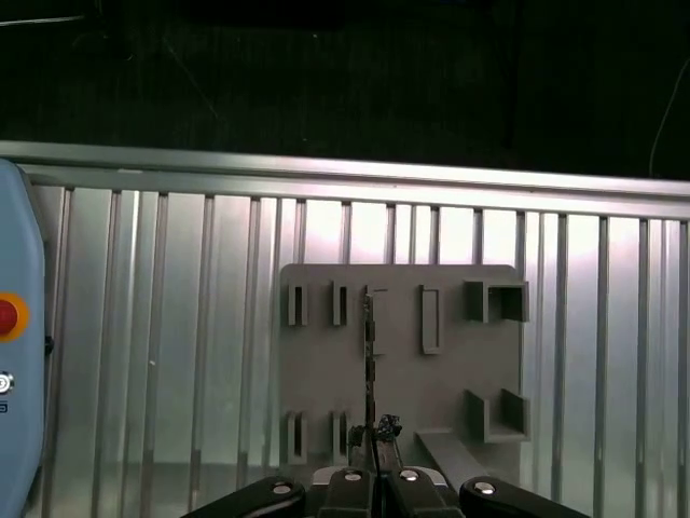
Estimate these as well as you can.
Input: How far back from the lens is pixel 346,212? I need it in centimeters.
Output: 37.8 centimeters
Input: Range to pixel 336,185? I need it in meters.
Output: 0.375 meters
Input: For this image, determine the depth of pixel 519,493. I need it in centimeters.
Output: 10.2 centimeters
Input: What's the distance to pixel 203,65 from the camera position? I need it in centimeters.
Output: 116.3 centimeters
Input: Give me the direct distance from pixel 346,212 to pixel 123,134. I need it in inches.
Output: 40.1 inches
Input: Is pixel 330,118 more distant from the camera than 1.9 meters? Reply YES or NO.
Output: NO
